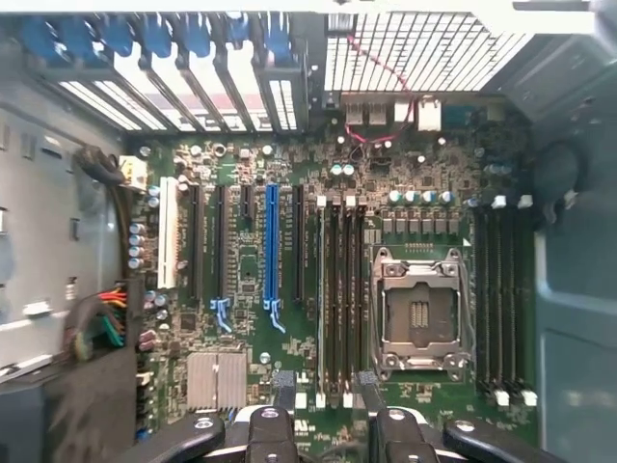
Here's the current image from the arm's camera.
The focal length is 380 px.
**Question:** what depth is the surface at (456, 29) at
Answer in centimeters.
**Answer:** 19.3 centimeters

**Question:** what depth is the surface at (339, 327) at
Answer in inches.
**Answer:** 11.7 inches

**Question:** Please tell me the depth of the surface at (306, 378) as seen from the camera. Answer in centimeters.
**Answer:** 29.7 centimeters

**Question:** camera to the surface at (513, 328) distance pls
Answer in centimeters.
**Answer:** 29.4 centimeters

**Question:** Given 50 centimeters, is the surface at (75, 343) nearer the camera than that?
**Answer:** yes

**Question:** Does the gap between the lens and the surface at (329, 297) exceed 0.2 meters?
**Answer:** yes

